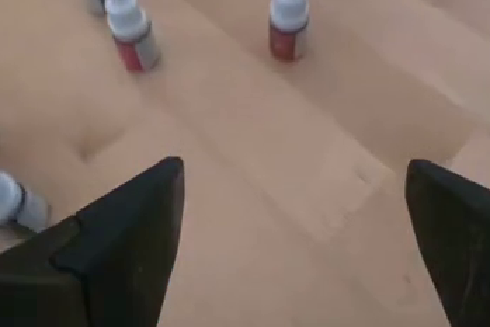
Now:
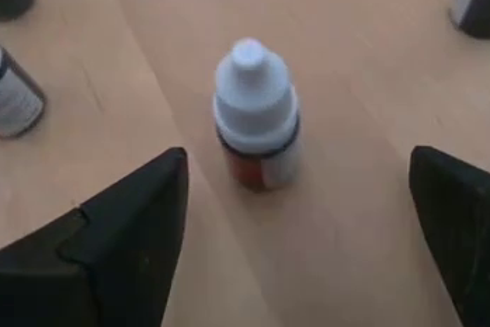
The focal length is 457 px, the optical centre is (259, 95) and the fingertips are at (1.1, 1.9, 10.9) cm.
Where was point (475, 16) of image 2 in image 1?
out of view
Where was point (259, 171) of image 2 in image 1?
[289, 42]
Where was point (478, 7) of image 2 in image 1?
out of view
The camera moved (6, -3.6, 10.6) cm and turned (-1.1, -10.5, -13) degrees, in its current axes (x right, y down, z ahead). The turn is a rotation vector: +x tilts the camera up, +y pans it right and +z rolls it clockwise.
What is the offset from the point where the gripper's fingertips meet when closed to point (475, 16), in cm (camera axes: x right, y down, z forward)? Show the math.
Same point in image 1: out of view, so can't triangulate
Depth by eye ~ 12.7 cm
Right of the camera = (x - centre x) * depth / focal length = (475 - 259) * 12.7 / 457 = 6.0 cm
Down from the camera = (y - centre y) * depth / focal length = (16 - 95) * 12.7 / 457 = -2.2 cm
From the fingertips = (right, down, depth) - fingertips = (6.0, -2.2, 12.7) - (1.1, 1.9, 10.9) = (4.9, -4.1, 1.8) cm
Would closing now pinch that exact spot? no
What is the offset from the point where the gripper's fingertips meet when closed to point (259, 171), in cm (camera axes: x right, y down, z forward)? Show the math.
Same point in image 1: (289, 42)
Lens distortion: small
With the camera's turn undone = (289, 42) rotated by (1.1, 10.5, 13) degrees = (387, 49)
Shift in x = 387 - 259 = 128 px
Pixels from centre = 387 - 259 = 128 px
Depth = (focal length * move right - pixels from centre * move ahead) / shift = (457 * 6 - 128 * 10.6) / 128 = (2742 - 1356.8) / 128 = 1385.2 / 128 = 10.8 cm
Right of the camera = (x - centre x) * depth / focal length = (259 - 259) * 10.8 / 457 = 0.0 cm
Down from the camera = (y - centre y) * depth / focal length = (171 - 95) * 10.8 / 457 = 1.8 cm
From the fingertips = (right, down, depth) - fingertips = (0.0, 1.8, 10.8) - (1.1, 1.9, 10.9) = (-1.1, -0.1, -0.1) cm
Would closing now pinch that exact spot? yes
